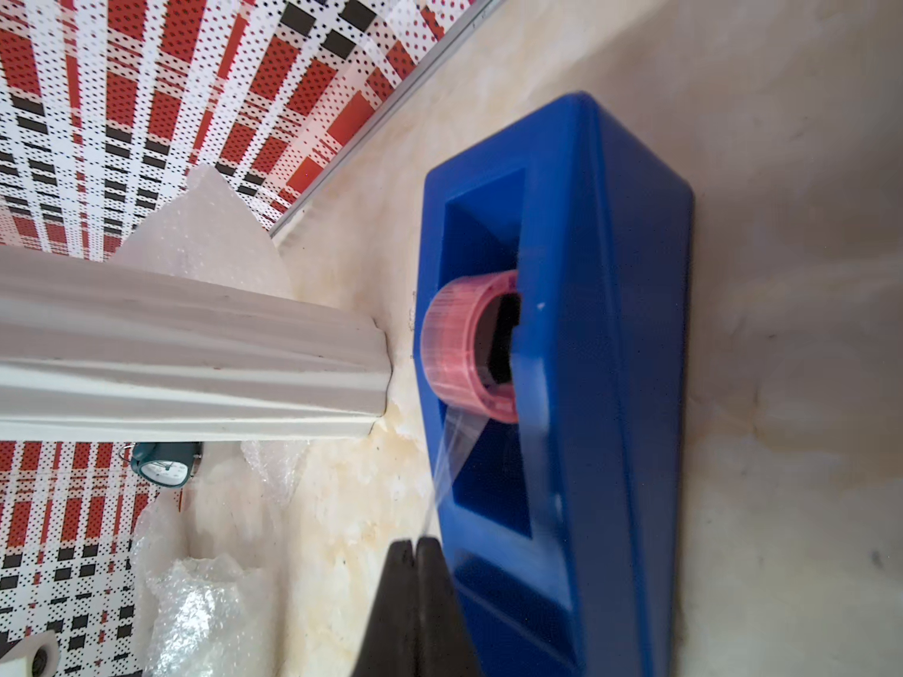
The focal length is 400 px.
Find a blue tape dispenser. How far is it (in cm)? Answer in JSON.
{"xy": [595, 367], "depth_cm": 9.2}
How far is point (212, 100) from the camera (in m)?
0.368
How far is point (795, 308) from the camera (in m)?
0.105
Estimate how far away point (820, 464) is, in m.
0.098
